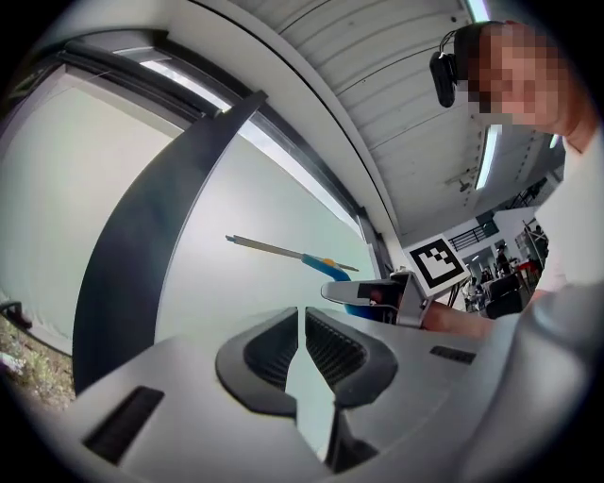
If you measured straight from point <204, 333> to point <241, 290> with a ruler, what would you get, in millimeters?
128 mm.

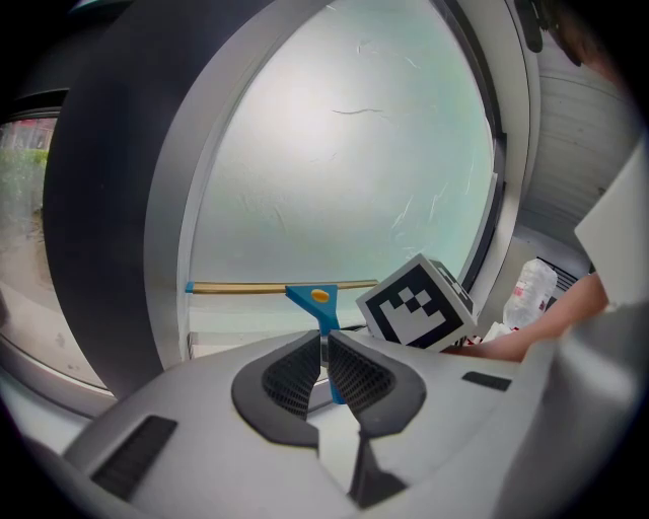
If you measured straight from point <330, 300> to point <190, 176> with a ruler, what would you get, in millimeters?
211 mm.

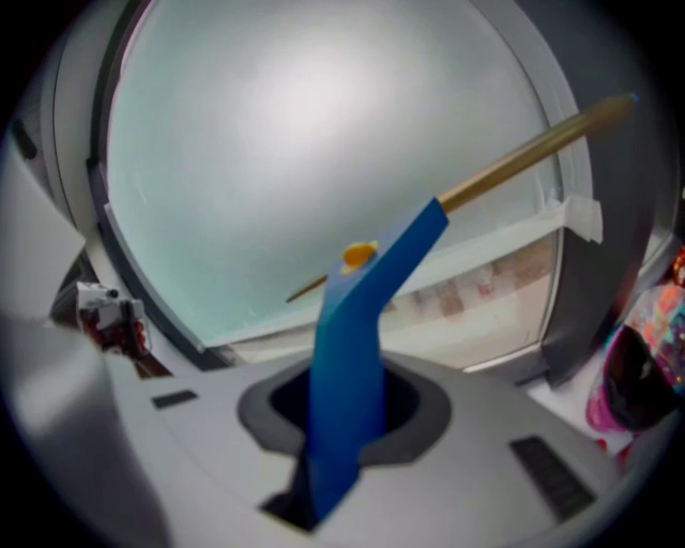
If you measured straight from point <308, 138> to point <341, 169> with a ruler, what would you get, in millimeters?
56 mm.

